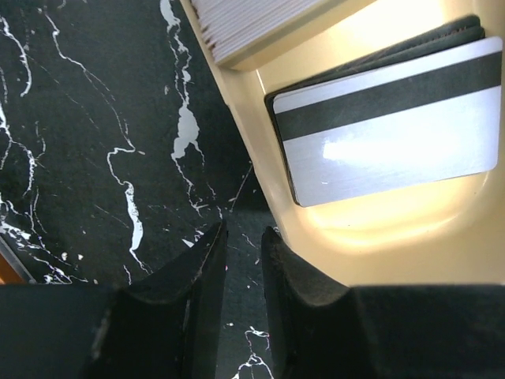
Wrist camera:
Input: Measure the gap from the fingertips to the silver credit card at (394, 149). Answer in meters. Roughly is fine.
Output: The gap between the jaw tips and the silver credit card at (394, 149) is about 0.08 m.
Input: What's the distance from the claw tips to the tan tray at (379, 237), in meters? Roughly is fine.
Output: The gap from the gripper tips to the tan tray at (379, 237) is around 0.07 m.
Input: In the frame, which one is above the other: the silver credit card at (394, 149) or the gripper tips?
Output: The silver credit card at (394, 149) appears above the gripper tips in the frame.
